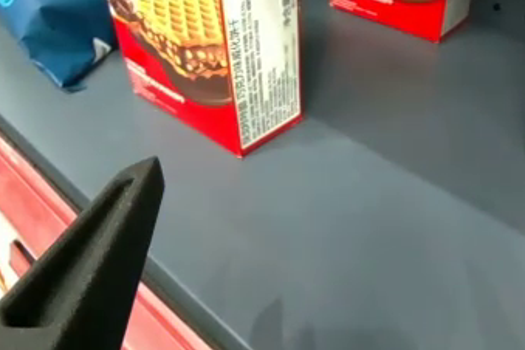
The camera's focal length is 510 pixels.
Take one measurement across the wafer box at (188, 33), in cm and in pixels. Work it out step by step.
Physical span ≈ 10.7 cm
Edges: (118, 35), (297, 30)
Span in pixels = √((297 - 118)² + (35 - 30)²) = 179 px
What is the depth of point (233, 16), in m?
0.241
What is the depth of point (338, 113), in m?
0.313
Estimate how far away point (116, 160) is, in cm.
28.1
